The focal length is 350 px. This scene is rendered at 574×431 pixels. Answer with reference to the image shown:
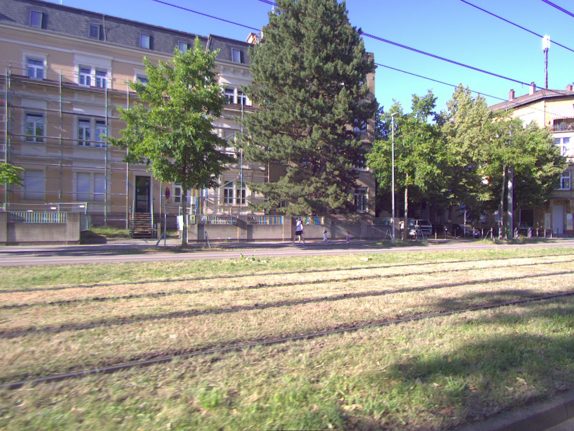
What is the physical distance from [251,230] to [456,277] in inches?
738

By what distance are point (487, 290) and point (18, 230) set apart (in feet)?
76.4

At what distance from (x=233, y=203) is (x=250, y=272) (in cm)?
2502

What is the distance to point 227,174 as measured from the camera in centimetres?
3292

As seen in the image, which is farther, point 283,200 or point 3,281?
point 283,200

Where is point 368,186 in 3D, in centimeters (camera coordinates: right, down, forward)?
(912, -313, 3930)

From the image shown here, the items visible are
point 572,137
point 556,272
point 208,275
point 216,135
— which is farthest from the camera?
point 572,137

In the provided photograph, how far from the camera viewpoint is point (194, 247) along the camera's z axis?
1910 centimetres

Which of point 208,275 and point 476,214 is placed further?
point 476,214

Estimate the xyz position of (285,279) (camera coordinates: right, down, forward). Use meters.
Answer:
(-0.02, 1.30, 7.46)

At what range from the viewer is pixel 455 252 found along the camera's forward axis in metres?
14.2

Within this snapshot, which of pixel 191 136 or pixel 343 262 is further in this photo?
pixel 191 136

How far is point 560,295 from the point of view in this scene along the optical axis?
5969 millimetres

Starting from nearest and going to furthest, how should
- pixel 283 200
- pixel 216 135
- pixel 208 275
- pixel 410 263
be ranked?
pixel 208 275, pixel 410 263, pixel 216 135, pixel 283 200

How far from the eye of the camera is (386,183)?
28.2 metres

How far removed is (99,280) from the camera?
749cm

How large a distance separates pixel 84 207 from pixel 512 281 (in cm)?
3059

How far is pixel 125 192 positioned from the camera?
99.8 ft

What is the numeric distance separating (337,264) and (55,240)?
727 inches

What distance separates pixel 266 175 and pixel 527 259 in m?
25.8

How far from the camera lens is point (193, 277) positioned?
7.76 m

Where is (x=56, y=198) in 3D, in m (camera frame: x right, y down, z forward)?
(-18.18, -1.31, 28.58)

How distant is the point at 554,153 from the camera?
35.8 meters
